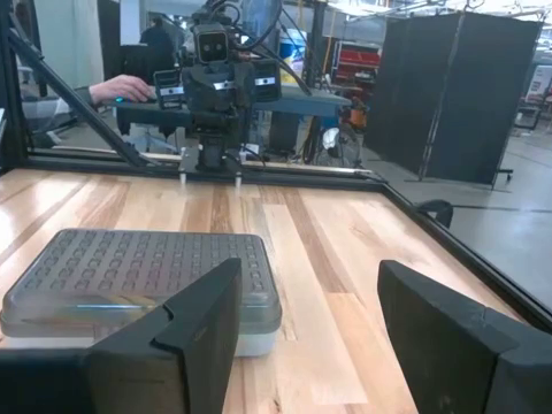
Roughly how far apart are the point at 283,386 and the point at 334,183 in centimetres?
53.9

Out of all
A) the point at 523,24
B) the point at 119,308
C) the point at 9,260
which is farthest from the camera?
the point at 523,24

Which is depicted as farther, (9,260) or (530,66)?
(530,66)

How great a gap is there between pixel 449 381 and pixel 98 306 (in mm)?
266

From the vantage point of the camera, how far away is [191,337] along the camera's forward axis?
0.205ft

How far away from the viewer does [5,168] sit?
26.41 inches

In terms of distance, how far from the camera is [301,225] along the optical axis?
593 mm

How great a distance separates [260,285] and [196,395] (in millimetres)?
255

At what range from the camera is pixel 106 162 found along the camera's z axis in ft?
2.371

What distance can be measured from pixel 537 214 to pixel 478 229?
38.44 inches

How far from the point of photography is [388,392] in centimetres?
30.3

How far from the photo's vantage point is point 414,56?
4.134m

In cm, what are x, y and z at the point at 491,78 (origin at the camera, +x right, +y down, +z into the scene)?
(215.2, -128.0, 371.2)

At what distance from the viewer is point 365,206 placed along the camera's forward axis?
71.1 centimetres

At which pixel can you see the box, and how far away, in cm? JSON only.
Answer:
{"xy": [137, 282], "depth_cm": 30.0}

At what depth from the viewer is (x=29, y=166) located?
2.263ft

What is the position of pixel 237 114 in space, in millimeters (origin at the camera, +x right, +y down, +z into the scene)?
(-72, -172, 696)

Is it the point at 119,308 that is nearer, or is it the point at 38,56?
the point at 119,308
